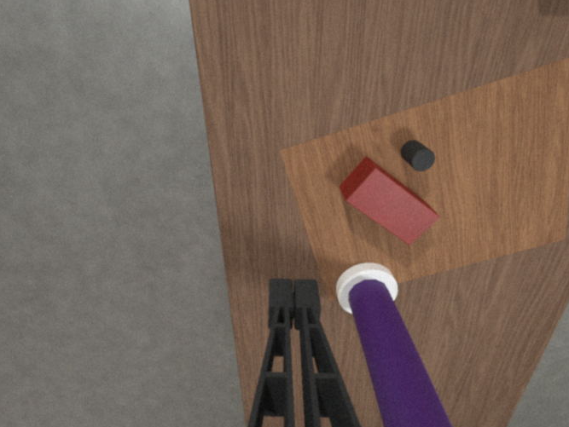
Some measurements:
Estimate depth: the cylinder seen at (417, 155). Give it in inches. Tell me briefly.
Somewhere near 15 inches.
How much distance separates the camera from pixel (69, 148)? Give it in inches. Tell me briefly.
I'd say 40 inches.
Find the depth of pixel (400, 135). Give it in inches. Tell me briefly.
Somewhere near 16 inches.
What's the z-distance of pixel (117, 244) from the camera? Give it in inches. Tell me briefly.
The camera is 46 inches from pixel (117, 244).
Which is more close to camera, pixel (147, 133) or the block seen at (387, 201)? Tell me briefly.
The block seen at (387, 201) is the nearer one.
I'm trying to figure out if pixel (417, 290) or pixel (110, 362) is closer to the camera. Which? Tell me briefly.
Pixel (417, 290) is in front.
